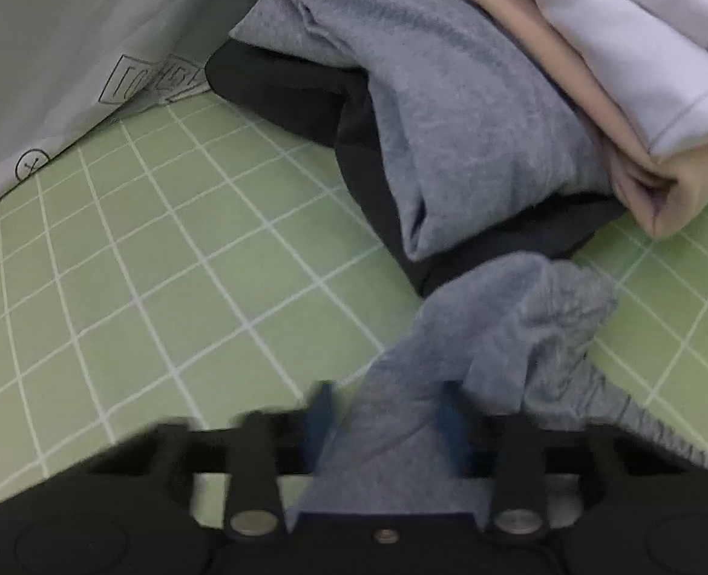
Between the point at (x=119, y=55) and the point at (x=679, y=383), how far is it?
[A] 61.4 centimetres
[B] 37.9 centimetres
[B]
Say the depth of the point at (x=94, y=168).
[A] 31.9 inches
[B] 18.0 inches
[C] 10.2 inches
[C]
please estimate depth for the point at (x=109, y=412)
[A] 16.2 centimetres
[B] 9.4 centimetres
[A]
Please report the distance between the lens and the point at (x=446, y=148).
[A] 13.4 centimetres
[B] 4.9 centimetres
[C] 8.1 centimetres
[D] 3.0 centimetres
[A]
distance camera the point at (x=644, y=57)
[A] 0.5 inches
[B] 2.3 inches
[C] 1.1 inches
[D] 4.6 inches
[D]
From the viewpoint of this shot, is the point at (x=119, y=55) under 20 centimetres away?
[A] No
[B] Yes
[A]
